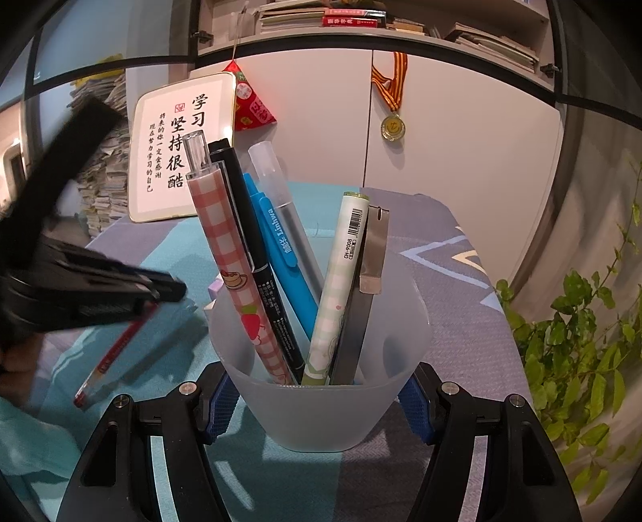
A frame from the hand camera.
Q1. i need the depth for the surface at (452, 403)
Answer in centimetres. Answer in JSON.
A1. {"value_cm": 6.3}

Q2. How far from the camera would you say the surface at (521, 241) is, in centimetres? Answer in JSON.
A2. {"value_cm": 56.1}

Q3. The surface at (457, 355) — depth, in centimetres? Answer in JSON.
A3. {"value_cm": 16.1}

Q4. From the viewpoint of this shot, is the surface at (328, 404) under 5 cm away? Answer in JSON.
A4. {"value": false}

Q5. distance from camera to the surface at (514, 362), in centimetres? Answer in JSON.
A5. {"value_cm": 14.9}

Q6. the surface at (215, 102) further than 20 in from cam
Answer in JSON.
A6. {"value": false}

